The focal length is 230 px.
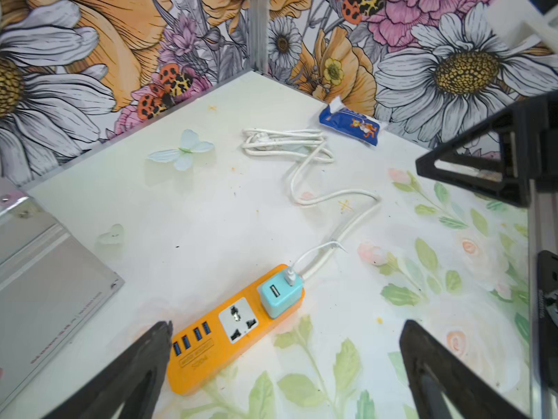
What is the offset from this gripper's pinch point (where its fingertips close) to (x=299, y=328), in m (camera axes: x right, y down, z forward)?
(0.021, 0.088, 0.194)

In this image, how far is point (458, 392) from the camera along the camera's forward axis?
6.5 centimetres

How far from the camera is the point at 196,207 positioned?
1.273ft

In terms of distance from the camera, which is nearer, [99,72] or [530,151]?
[530,151]

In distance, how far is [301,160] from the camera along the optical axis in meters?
0.47

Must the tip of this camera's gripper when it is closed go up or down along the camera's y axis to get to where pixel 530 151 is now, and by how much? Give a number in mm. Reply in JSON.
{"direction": "up", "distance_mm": 83}

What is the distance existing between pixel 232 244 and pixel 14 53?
390mm

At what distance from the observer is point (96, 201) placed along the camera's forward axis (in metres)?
0.38

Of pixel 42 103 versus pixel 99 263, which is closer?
pixel 99 263

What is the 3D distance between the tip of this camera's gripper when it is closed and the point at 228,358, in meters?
0.18

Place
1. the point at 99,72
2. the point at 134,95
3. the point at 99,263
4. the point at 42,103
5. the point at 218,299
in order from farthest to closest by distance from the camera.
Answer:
the point at 134,95 > the point at 99,72 > the point at 42,103 > the point at 218,299 > the point at 99,263

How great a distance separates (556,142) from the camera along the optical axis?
13.8 cm

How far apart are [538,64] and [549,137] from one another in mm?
436

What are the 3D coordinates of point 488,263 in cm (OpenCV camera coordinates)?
(32.8, 7.8, 35.7)

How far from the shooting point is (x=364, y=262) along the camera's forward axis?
34.6 cm

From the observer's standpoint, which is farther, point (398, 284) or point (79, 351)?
point (398, 284)

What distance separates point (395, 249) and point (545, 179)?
0.748 feet

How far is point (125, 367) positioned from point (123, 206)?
36.9cm

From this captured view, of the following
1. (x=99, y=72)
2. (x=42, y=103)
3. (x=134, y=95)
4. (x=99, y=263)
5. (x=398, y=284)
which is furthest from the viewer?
(x=134, y=95)

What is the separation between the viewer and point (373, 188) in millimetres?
437

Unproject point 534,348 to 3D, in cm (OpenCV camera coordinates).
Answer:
(32.5, 16.6, 29.0)

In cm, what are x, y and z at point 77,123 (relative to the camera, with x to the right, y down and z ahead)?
(-36.4, -14.7, 43.5)

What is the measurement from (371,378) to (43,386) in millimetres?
338

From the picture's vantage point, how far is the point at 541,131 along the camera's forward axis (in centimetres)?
14.1

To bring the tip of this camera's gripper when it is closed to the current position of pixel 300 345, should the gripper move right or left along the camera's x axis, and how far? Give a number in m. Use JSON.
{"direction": "right", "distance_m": 0.021}

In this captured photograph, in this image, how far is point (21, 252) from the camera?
0.635 ft

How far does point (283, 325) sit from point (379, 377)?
0.391 feet
